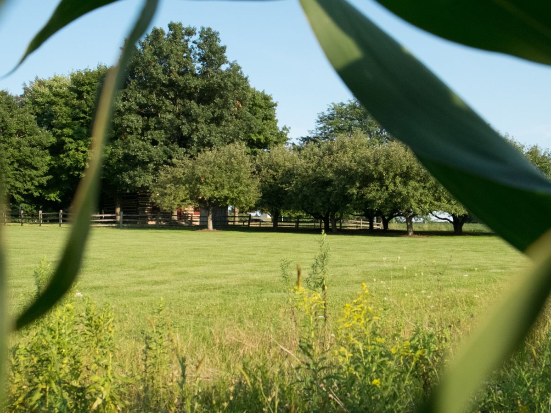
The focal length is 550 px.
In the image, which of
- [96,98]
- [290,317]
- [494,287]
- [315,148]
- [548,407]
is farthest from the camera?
[315,148]

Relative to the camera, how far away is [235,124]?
113 feet

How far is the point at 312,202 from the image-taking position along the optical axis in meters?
27.3

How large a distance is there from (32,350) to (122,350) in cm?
84

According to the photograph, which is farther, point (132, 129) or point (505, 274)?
point (132, 129)

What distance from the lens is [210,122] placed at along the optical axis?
33.7 m

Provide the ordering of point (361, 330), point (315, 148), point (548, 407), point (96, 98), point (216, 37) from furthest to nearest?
point (216, 37)
point (315, 148)
point (361, 330)
point (548, 407)
point (96, 98)

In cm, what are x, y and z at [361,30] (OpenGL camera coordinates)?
(5, 10, -30)

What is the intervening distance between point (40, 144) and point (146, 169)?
5632 millimetres

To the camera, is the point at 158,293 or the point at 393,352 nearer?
the point at 393,352

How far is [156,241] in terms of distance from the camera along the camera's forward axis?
1828cm

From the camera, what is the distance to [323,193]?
27086 mm

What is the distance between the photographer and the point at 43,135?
92.1 feet

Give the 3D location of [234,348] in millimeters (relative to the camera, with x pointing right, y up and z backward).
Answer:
(-265, -929, -3616)

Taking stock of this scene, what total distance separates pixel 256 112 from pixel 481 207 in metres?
38.6

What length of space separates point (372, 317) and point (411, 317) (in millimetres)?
1251

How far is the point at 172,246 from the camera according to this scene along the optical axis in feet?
52.4

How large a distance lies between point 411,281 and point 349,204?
18.7m

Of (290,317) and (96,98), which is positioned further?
(290,317)

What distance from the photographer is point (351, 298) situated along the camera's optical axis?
6.27 meters

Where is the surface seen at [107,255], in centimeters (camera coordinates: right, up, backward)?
(-377, -110, -1249)

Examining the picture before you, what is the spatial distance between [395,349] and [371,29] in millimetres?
2490

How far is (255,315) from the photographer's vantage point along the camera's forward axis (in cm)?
520
